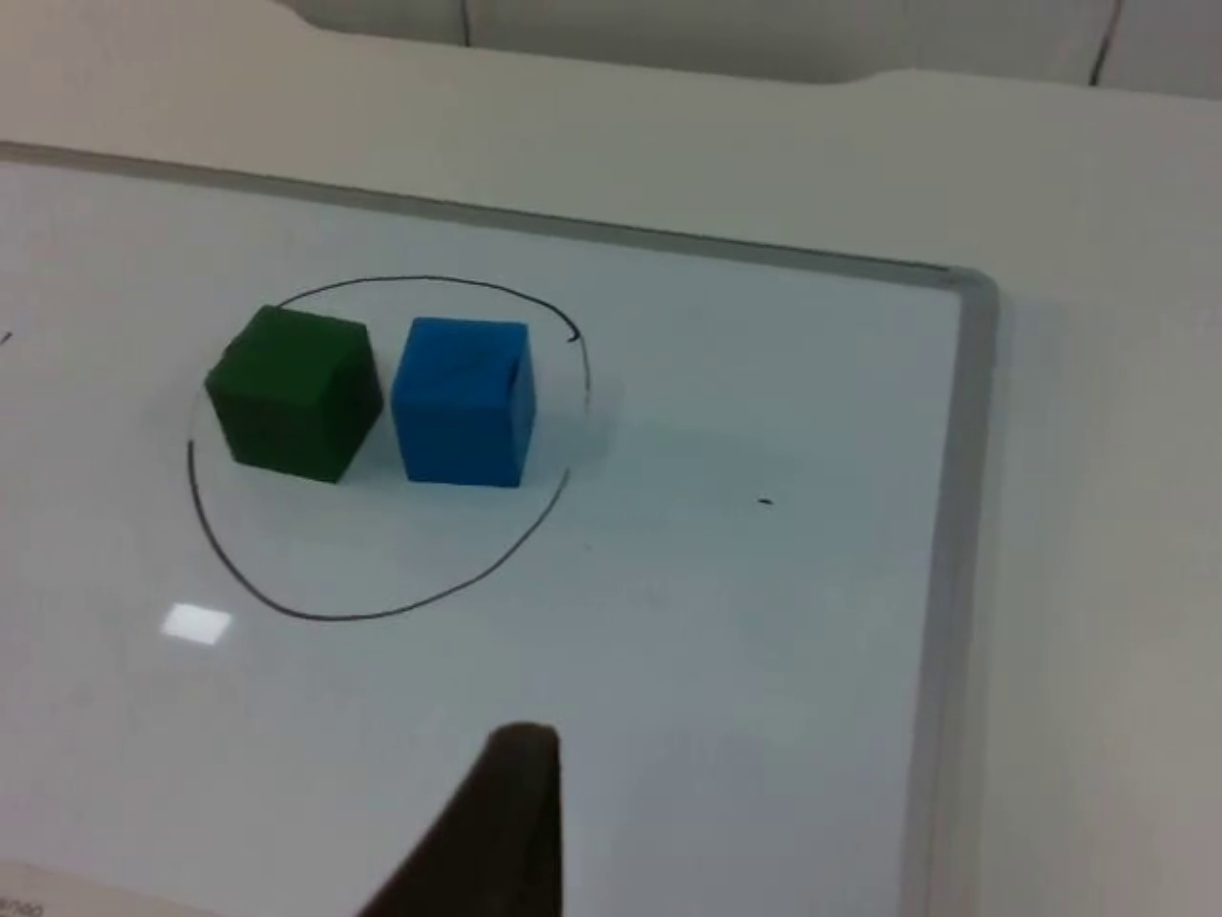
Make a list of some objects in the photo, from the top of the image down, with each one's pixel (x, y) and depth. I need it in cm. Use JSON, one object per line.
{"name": "blue cube", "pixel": [463, 392], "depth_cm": 45.6}
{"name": "green cube", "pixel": [293, 392], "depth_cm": 46.0}
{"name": "whiteboard", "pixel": [730, 568], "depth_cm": 45.8}

